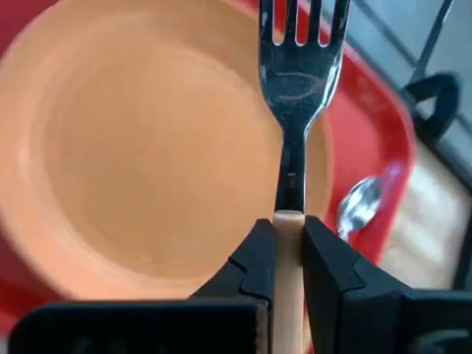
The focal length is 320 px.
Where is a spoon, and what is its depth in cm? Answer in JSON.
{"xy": [359, 206], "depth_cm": 34.2}
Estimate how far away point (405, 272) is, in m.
0.373
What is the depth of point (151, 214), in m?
0.247
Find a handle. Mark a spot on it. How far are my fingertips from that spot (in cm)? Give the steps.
Where the fingertips would meet: at (282, 232), depth: about 10.9 cm
Handle: at (440, 87), depth: about 39.0 cm
Ahead = object depth - fingertip depth = 39.0 - 10.9 = 28.1 cm
Right of the fingertips: about 22.2 cm
Down from the fingertips: about -13.1 cm
Total distance = sqrt(ahead^2 + right^2 + down^2) = sqrt(28.1^2 + 22.2^2 + (-13.1)^2) = 38.1 cm
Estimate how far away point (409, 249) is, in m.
0.382
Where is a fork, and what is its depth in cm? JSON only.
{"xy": [300, 67], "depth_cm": 10.6}
